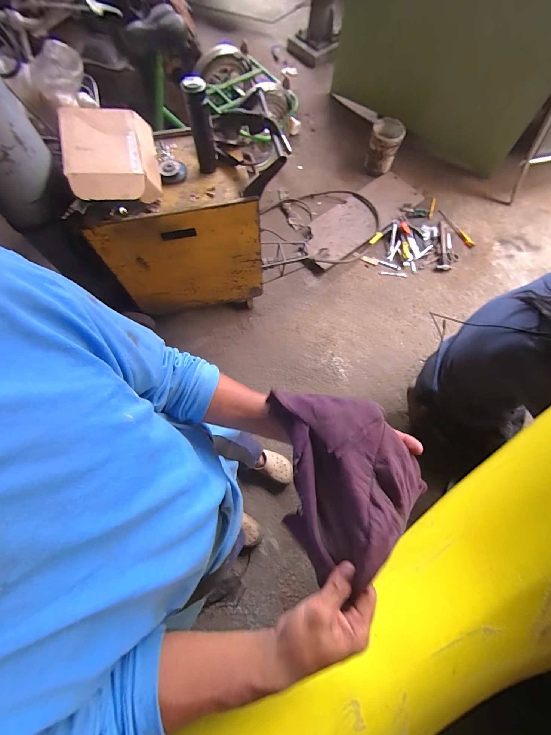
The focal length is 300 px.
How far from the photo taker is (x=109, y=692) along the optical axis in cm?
28.2

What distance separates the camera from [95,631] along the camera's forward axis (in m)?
0.221

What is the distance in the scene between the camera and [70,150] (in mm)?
885

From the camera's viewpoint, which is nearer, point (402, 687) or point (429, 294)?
point (402, 687)

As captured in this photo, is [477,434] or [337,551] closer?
[337,551]

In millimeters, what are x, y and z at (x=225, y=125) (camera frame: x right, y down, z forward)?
(-183, -884, 1098)

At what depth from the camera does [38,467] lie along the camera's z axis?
0.179 meters

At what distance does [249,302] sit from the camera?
1.630 metres

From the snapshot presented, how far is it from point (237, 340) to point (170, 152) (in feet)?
2.694

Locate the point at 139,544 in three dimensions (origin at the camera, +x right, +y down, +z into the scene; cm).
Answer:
(-11.8, 15.3, 26.1)

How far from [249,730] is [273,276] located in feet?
5.071

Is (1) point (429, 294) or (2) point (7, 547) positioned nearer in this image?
(2) point (7, 547)

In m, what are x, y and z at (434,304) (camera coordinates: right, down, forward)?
(0.869, -0.344, 1.646)

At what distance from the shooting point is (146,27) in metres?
1.337

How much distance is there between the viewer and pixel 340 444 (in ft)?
1.092

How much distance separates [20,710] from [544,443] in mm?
612

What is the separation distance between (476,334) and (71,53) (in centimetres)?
169.6

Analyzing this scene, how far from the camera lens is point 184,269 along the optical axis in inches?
48.33

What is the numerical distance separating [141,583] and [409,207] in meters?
2.211

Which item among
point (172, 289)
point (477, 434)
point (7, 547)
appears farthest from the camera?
point (172, 289)

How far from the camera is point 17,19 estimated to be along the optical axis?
3.386 ft

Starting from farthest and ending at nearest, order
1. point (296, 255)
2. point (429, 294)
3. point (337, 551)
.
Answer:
point (429, 294), point (296, 255), point (337, 551)

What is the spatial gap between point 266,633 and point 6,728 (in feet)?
0.701
